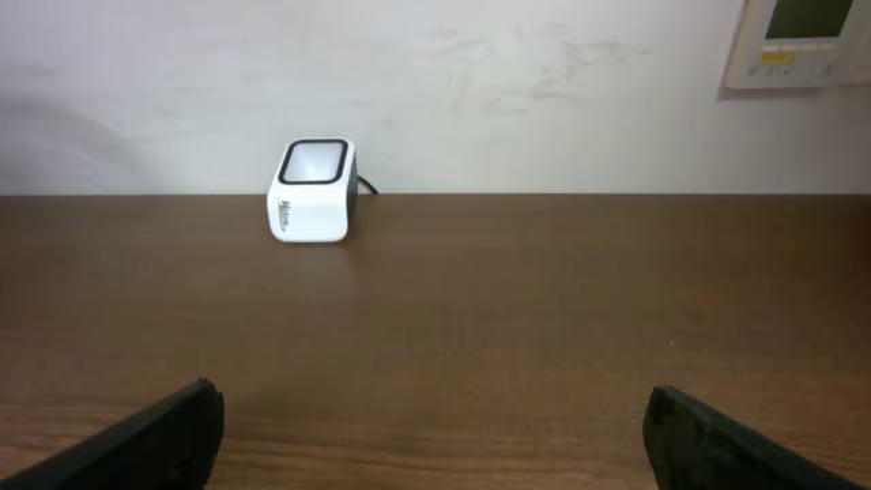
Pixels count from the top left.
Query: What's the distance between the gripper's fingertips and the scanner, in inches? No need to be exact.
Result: 17 inches
